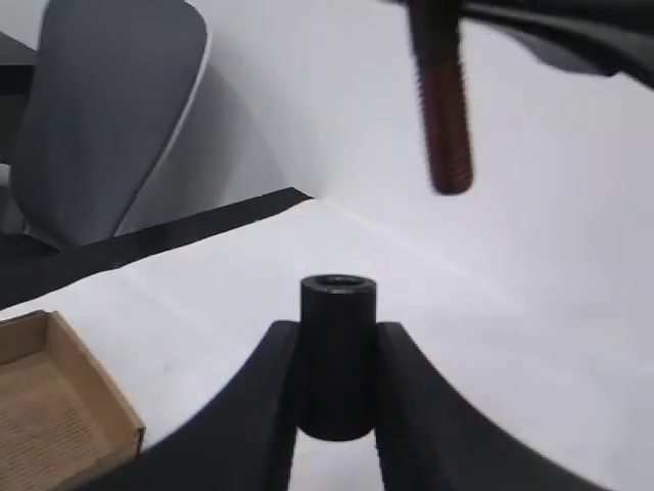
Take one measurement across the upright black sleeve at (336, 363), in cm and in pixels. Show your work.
Physical span ≈ 3.5 cm
Opposite edges: (334, 440), (339, 275)
Apparent span = √((339 − 334)² + (440 − 275)²) = 165 px
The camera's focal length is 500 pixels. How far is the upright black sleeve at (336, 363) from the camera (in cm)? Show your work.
Distance = focal length × physical span / apparent span = 500 × 3.5 / 165 = 10.6 cm
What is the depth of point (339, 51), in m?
0.758
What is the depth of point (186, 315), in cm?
52.6
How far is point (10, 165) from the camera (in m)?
1.028
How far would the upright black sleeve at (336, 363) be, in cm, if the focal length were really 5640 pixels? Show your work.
Distance = focal length × physical span / apparent span = 5640 × 3.5 / 165 = 119.6 cm
